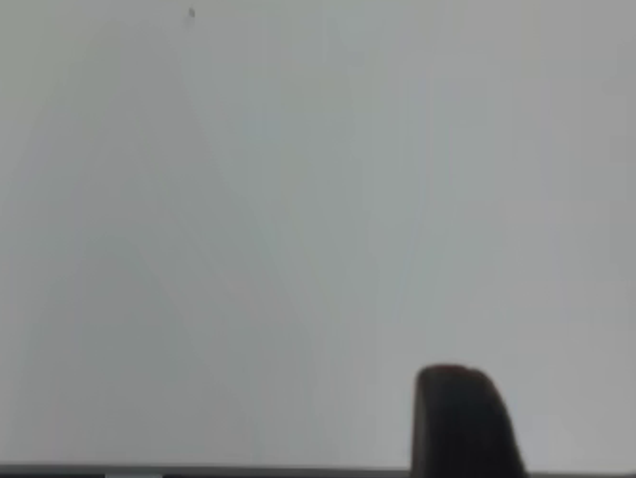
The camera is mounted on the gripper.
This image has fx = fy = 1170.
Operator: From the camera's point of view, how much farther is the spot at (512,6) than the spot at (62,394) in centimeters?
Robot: 8.4
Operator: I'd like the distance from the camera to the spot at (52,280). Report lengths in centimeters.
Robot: 49.9
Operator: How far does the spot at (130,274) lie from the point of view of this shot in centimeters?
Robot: 50.1
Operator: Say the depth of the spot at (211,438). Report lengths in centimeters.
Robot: 47.4
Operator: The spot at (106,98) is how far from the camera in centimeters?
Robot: 53.5
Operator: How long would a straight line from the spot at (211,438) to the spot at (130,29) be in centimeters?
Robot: 20.1
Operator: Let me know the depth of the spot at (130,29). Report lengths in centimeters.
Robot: 55.0
